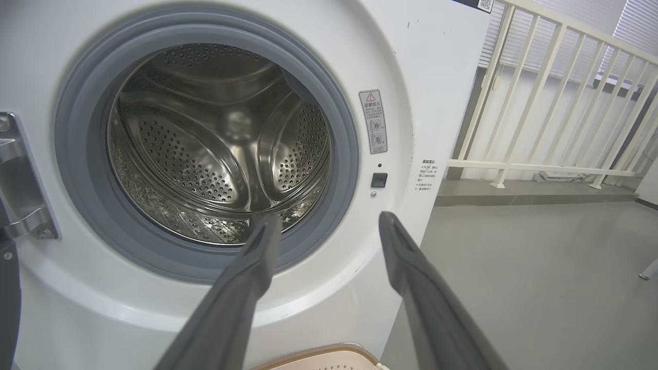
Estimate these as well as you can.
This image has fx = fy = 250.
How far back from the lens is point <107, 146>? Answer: Roughly 26.0cm
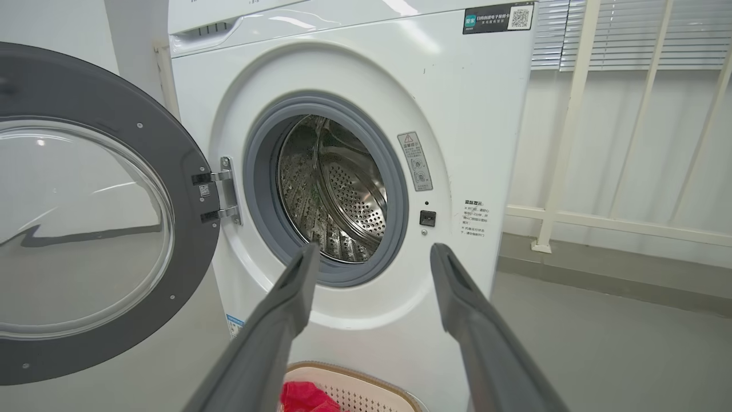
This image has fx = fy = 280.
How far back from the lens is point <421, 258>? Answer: Roughly 40.0cm
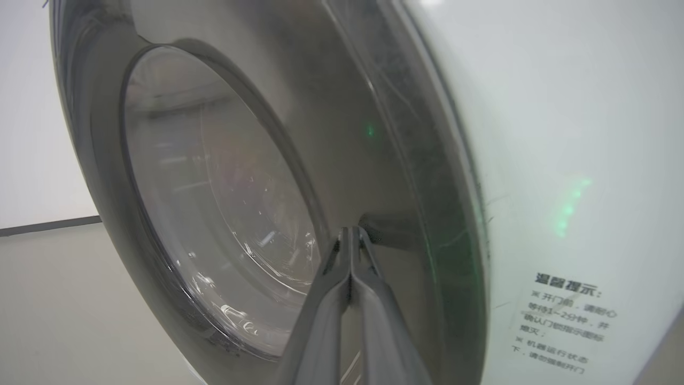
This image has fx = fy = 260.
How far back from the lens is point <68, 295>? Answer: Roughly 76.5cm
